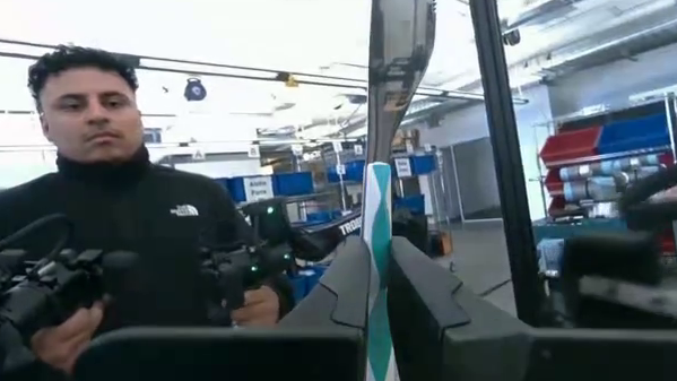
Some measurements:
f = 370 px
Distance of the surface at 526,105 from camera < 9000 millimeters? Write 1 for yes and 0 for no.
1
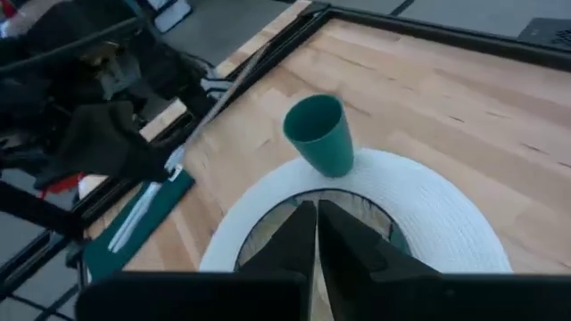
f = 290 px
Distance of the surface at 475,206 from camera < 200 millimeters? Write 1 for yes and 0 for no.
0
